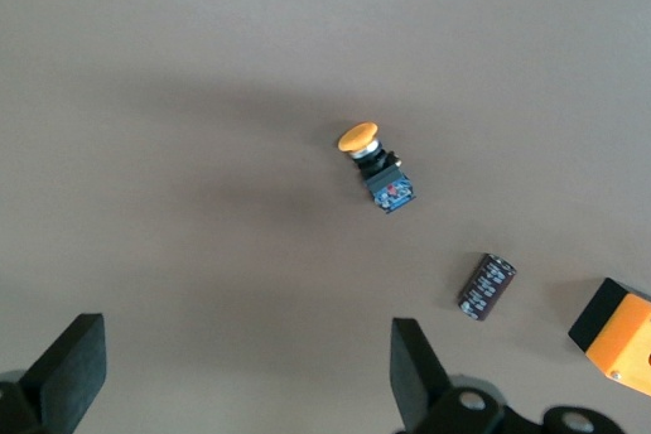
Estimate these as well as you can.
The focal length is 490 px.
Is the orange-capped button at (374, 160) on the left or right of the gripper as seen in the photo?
It's right for the orange-capped button at (374, 160).
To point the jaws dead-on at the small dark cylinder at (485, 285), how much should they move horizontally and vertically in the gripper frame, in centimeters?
It's 20.9 centimeters to the right and 10.6 centimeters down in the gripper's frame.
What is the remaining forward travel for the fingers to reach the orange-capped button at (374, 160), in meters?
Estimated 0.276 meters.
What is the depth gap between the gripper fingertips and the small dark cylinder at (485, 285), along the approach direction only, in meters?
0.297 meters in the pointing direction.
